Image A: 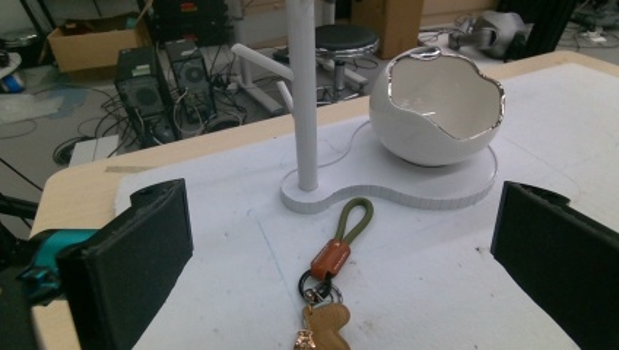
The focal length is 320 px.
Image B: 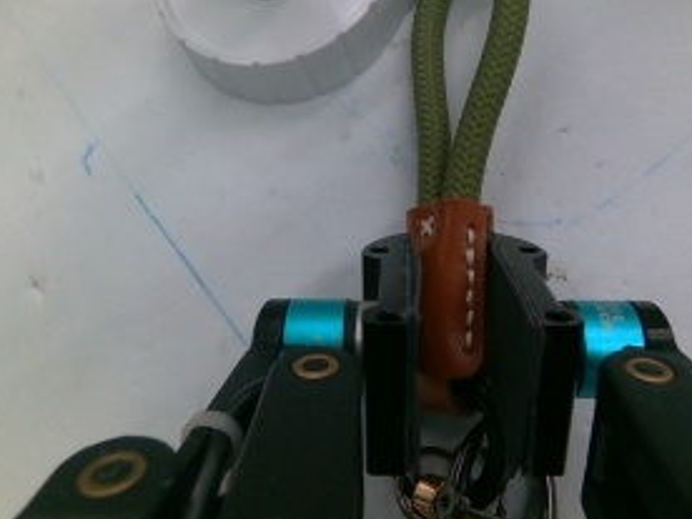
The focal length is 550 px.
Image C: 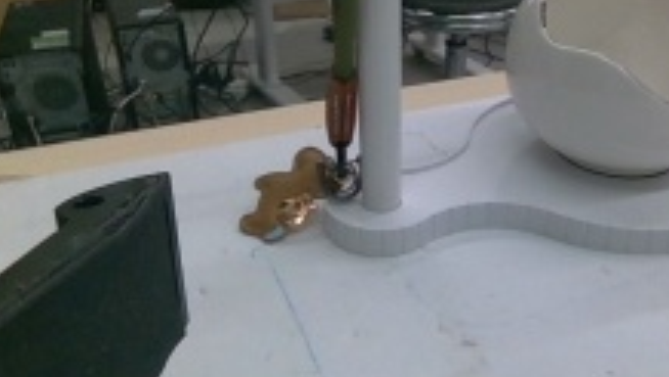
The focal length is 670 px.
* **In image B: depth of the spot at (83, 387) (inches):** 5.2
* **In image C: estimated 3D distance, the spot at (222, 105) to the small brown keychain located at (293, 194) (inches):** 65.2
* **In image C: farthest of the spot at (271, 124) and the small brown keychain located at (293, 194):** spot at (271, 124)
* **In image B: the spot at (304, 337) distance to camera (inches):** 3.2
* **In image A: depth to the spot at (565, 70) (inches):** 22.3
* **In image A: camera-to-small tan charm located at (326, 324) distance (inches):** 9.0
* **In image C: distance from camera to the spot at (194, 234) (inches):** 13.8
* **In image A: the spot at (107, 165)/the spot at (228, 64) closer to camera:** spot at (107, 165)
